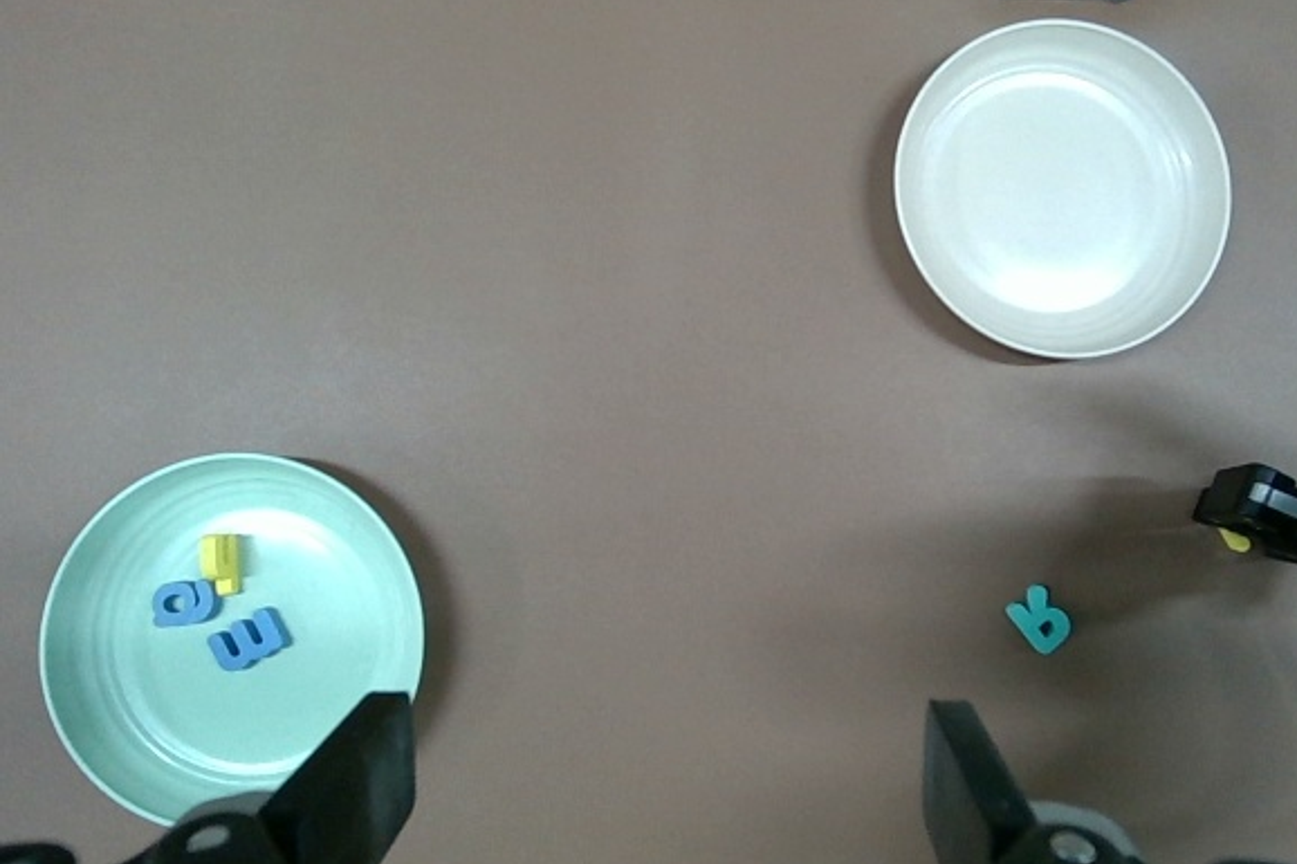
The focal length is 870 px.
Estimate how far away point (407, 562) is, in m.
0.461
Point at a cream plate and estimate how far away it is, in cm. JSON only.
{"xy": [1060, 295], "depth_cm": 51.5}
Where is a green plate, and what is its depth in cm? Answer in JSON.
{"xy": [135, 766], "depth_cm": 46.1}
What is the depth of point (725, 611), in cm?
49.7
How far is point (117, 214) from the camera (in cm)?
49.2
